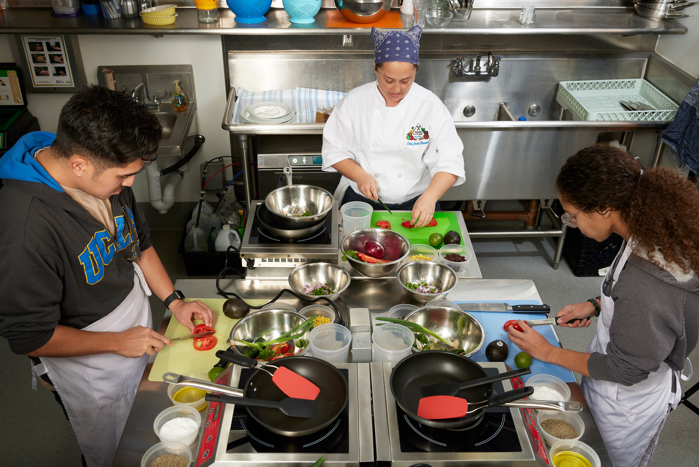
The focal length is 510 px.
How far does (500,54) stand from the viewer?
3.73 metres

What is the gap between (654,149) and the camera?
346 cm

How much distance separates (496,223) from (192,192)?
8.28 feet

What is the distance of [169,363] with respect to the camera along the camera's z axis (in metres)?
1.67

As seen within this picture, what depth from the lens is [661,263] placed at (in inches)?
53.7

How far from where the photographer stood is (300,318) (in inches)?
68.8

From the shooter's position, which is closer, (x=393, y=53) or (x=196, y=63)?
(x=393, y=53)

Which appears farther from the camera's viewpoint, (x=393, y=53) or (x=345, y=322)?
(x=393, y=53)

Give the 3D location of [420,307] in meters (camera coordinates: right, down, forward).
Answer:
(0.26, 0.27, 1.83)

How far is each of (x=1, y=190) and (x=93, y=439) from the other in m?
0.93

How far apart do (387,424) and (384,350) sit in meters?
0.31

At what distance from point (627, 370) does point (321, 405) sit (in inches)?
34.1

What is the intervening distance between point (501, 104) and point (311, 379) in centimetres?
302

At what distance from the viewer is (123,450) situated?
139cm

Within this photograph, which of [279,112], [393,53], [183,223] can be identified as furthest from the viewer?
[183,223]

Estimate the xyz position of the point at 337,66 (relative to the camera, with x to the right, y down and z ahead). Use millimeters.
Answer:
(-91, -1210, 3682)

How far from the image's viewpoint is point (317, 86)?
3.72 m

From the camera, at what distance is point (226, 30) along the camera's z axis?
328 cm

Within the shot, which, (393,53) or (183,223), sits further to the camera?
(183,223)

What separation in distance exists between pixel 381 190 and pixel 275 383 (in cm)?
148

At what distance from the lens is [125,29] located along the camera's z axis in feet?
10.7

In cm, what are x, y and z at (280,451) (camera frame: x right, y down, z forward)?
(-17, 52, 121)

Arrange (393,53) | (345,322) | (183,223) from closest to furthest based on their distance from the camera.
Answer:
(345,322) < (393,53) < (183,223)
